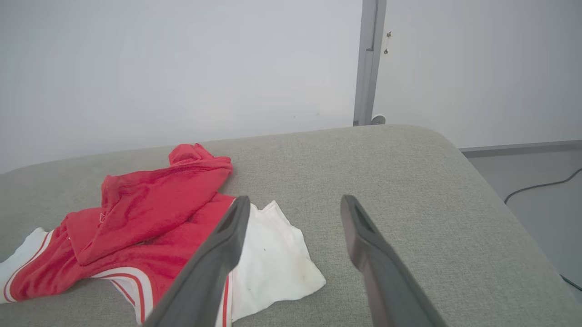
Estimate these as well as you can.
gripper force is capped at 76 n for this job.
Input: Estimate depth: the point at 385,83. [centimetres]
Output: approx. 64.4 centimetres
Input: Estimate how far from the lens the spot near 150,213 is. [centimetres]
Output: approx. 27.9 centimetres
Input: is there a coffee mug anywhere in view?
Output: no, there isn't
Input: Please compute the straight-line distance between the point at 307,177 and the point at 537,206. [centimetres]
Output: approx. 89.9 centimetres
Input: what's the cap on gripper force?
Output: 76 n
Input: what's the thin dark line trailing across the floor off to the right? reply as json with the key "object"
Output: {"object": "cable"}
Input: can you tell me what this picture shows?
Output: a gripper's two dark fingers are over a grey surface with a crumpled red and white cloth on it, with a pale wall behind.
Input: Estimate how far the spot near 150,213 lies from the point at 412,240 in the physical scene. [centimetres]
Output: approx. 32.3 centimetres
